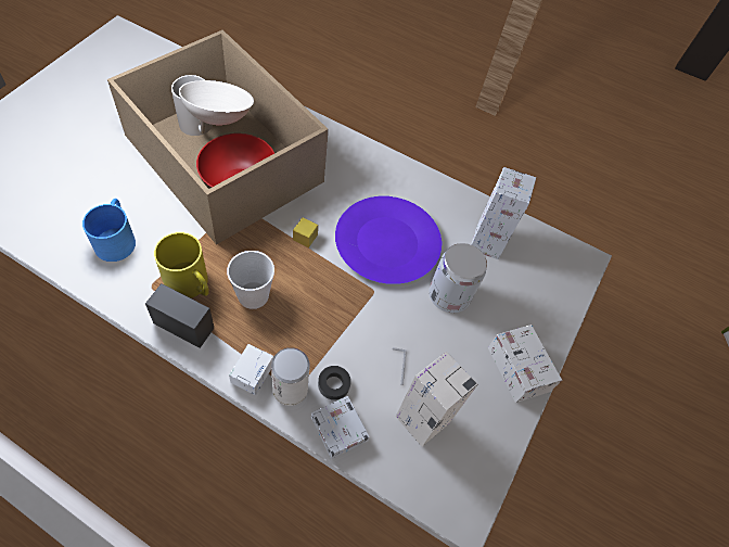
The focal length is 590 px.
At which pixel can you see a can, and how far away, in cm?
[290, 376], 99.8 cm

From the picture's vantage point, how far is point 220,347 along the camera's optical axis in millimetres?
1140

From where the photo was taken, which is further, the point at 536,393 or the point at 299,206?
the point at 299,206

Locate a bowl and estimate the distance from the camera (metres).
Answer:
[215,101], 1.345 metres

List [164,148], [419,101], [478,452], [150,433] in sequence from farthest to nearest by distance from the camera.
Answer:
[419,101] → [150,433] → [164,148] → [478,452]

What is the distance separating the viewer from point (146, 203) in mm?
1302

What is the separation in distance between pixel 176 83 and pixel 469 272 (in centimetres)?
80.6

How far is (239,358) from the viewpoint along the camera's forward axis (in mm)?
1090

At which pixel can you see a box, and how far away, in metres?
(524,364), 1.127 metres

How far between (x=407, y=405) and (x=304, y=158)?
564mm

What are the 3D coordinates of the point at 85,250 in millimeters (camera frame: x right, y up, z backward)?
(-594, 50, -1221)

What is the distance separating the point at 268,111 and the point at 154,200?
1.121 feet

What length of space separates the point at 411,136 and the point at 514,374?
5.139 feet

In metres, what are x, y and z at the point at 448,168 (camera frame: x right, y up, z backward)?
(0.337, 0.422, -2.417)

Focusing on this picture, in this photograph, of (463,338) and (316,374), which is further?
(463,338)

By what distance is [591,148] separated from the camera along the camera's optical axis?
100.89 inches

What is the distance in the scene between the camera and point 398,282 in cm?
124.3

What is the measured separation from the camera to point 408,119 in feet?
8.339

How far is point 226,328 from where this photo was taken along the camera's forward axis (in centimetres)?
116.3

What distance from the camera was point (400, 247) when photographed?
1.308m
